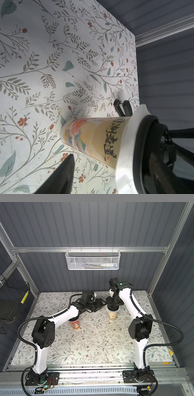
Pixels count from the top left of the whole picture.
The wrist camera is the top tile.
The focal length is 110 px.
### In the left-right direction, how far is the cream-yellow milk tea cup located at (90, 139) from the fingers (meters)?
It's 0.029 m left.

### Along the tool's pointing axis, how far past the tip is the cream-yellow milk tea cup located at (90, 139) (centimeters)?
Still 5.2 cm.

